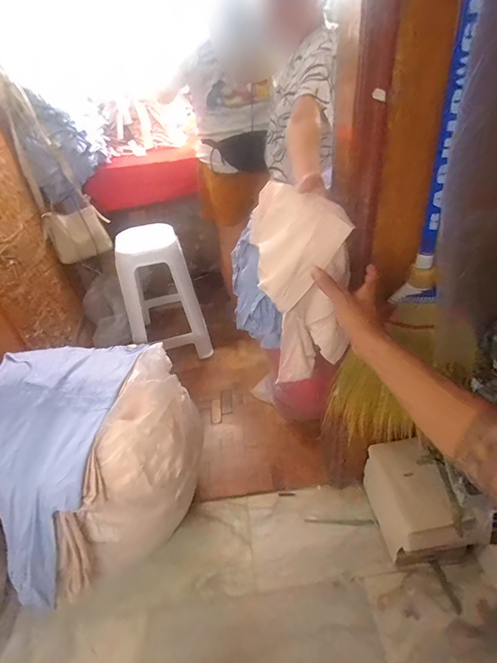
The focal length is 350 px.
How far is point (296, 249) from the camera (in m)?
0.629
